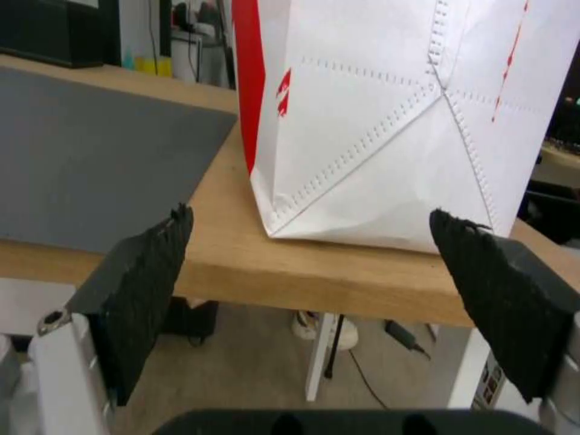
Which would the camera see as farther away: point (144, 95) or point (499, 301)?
point (144, 95)
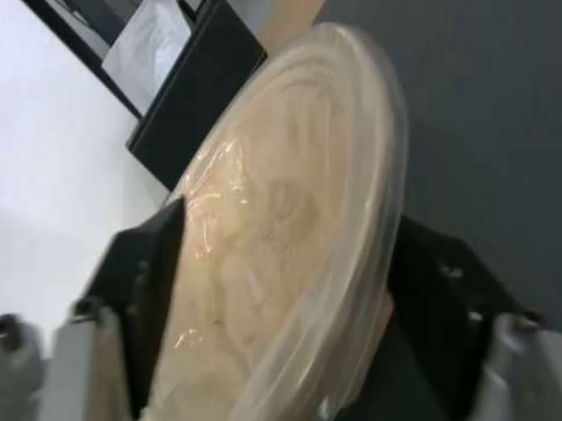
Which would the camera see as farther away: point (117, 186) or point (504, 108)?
point (117, 186)
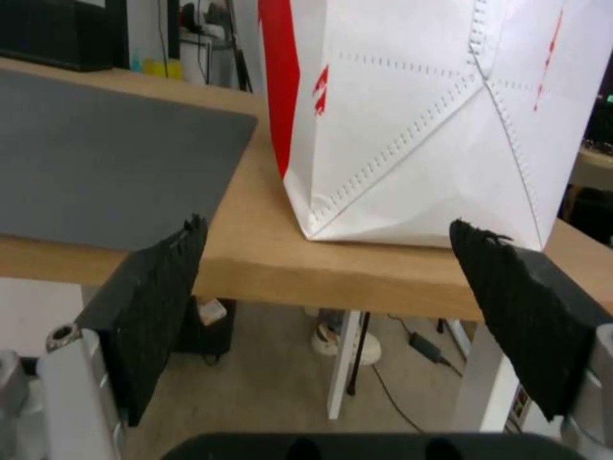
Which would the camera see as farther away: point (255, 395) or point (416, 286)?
point (255, 395)
